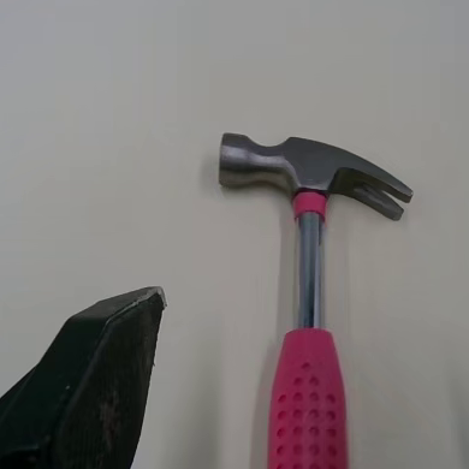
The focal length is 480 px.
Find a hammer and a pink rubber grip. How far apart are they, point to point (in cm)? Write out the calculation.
Hammer: pixel (312, 171), depth: about 17.9 cm
Pink rubber grip: pixel (306, 435), depth: about 12.8 cm
Offset across the image: about 8.0 cm
Depth offset = 17.9 - 12.8 = 5.1 cm
Distance = sqrt(offset across the image^2 + depth offset^2) = sqrt(8.0^2 + 5.1^2) = 9.5 cm
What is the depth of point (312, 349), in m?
0.142
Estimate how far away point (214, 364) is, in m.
0.146
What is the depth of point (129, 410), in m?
0.080
